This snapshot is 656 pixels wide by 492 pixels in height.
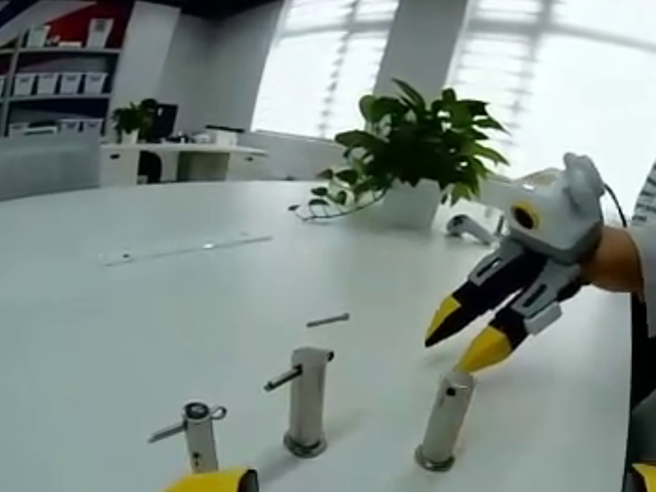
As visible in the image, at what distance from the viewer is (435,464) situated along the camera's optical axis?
0.680ft

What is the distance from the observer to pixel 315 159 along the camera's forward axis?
3716mm

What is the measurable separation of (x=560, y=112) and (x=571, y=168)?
7.941 ft

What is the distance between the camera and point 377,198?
962 mm

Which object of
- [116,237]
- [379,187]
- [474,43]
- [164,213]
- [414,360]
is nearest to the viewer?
[414,360]

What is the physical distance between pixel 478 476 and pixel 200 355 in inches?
9.14

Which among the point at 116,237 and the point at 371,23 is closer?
the point at 116,237

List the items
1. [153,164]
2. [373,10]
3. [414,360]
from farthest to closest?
1. [153,164]
2. [373,10]
3. [414,360]

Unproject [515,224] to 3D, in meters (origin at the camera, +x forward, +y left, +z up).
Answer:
(0.306, -0.156, 0.021)

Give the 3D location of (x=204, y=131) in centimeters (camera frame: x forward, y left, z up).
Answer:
(385.6, 133.0, 119.1)

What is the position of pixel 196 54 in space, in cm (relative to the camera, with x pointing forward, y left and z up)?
(514.3, 208.9, 280.7)

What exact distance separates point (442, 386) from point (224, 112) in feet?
16.876

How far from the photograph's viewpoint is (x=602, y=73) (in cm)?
191.5

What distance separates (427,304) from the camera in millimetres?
485

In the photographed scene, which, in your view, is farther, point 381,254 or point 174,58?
point 174,58

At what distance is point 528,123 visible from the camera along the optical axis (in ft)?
7.553

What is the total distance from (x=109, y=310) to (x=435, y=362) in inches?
13.01

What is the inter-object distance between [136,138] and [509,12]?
3136mm

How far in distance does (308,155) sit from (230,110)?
1.653 metres

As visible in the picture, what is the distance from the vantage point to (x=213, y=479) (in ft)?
0.306

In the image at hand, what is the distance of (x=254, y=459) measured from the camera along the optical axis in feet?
0.678

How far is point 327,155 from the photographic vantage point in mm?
3615

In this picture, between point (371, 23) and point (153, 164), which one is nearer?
point (371, 23)
